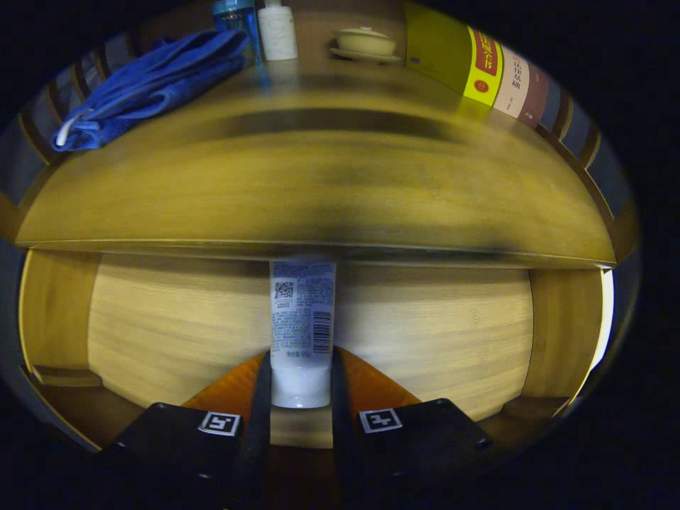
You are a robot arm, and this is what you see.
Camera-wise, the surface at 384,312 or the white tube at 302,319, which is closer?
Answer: The white tube at 302,319
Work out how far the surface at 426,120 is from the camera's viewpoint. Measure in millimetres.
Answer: About 118 millimetres
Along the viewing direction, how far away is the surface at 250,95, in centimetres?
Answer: About 12.4 centimetres
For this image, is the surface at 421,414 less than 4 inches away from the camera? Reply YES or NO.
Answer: YES
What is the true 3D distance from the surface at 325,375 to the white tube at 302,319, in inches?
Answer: About 1.6 inches
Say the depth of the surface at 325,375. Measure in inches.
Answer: About 4.6 inches
